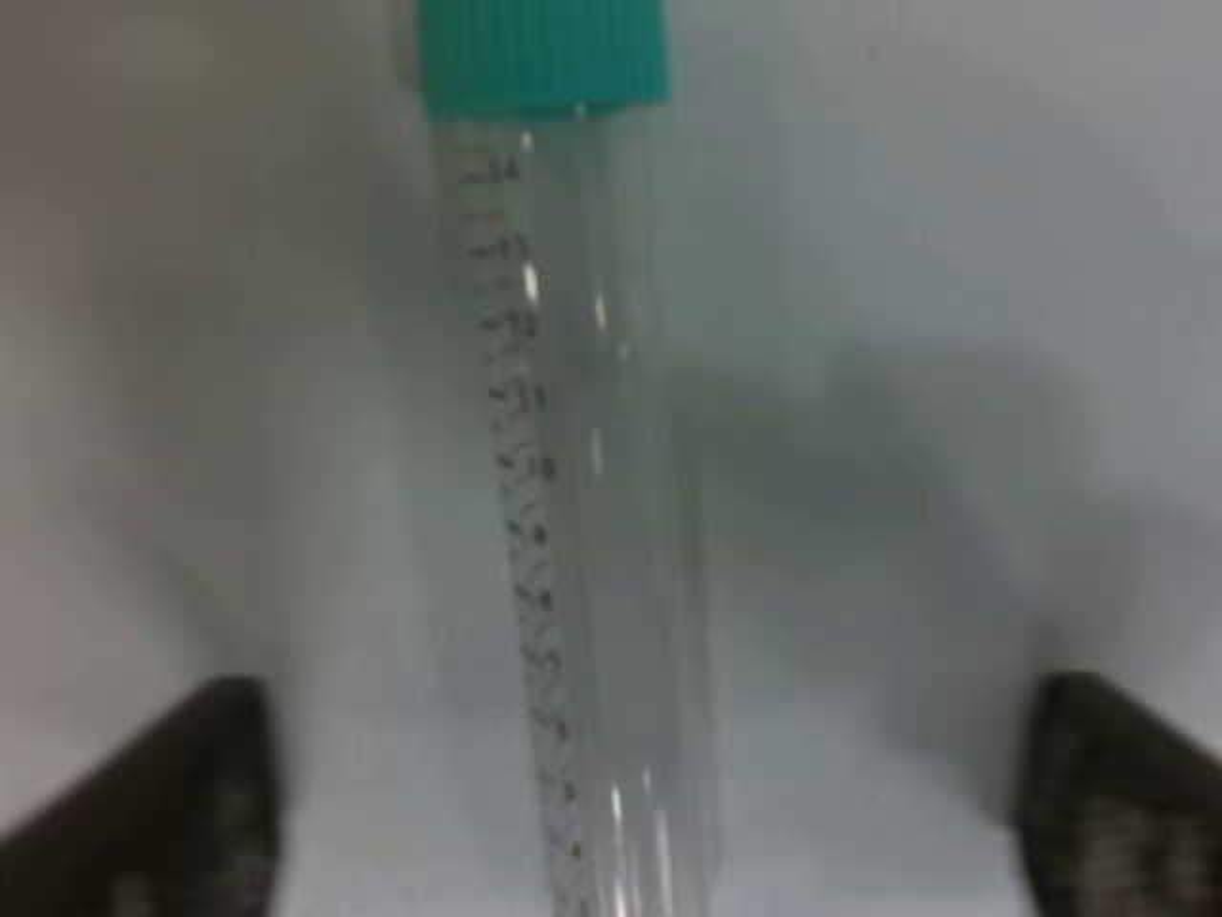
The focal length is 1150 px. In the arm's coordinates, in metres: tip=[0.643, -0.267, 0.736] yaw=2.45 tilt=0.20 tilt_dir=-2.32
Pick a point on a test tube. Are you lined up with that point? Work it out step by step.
Test tube: pixel (592, 480)
Spot straight below the gripper: (647, 724)
Offset right in the picture ≈ -0.006 m
Offset up in the picture ≈ 0.028 m
Picture right, in the arm's axes = (cos(yaw), sin(yaw)) = (cos(2.45), sin(2.45)) = (-0.770, 0.638)
Picture up, in the arm's axes = (-sin(yaw), cos(yaw)) = (-0.638, -0.770)
Move = offset right · picture right + offset up · picture up = -0.006 · (-0.770, 0.638) + 0.028 · (-0.638, -0.770) = (-0.013, -0.025) m
Target = tip + move = (0.643, -0.267) + (-0.013, -0.025) = (0.630, -0.292) m
Distance to move = √((-0.013)² + (-0.025)²) = 0.028 m
Lined up (within 0.02 m)? 0.028 ≥ 0.02, so no
